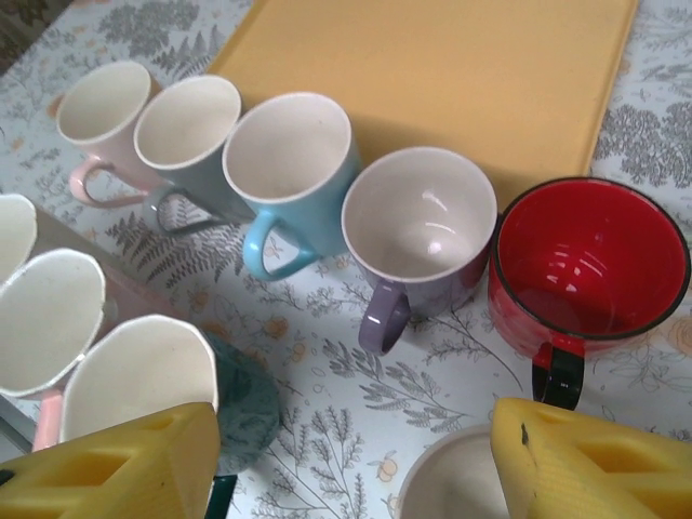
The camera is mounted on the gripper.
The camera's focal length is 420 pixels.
[request] The spot at 112,220 closer than 0.9m to the lens? Return a boolean.
[reply] True
[request] The pale mug @ 454,480 — depth? Use metres. No need to be exact. Digits only.
[reply] 0.20
[request] Check if the spot at 479,18 is closer to camera than the spot at 244,174. Return a boolean.
[reply] False
[request] What's the z-distance of the spot at 398,382 from the camera? Use metres. No need to be exact. Digits only.
[reply] 0.28
[request] What's the camera's distance to the spot at 455,26? Use metres. No need to be exact. Digits only.
[reply] 0.41
[request] Next, the distance between the spot at 398,382 and the pale mug @ 454,480. Use metres. No need to be exact. Digits only.
[reply] 0.08
